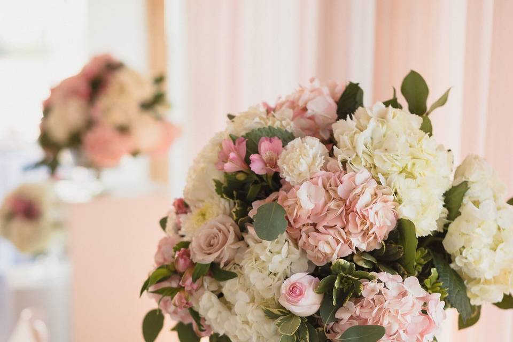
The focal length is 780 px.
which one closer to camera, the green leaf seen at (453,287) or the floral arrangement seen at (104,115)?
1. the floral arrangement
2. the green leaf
2
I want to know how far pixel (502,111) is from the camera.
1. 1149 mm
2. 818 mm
1
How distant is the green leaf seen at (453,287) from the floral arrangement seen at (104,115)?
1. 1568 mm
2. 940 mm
1
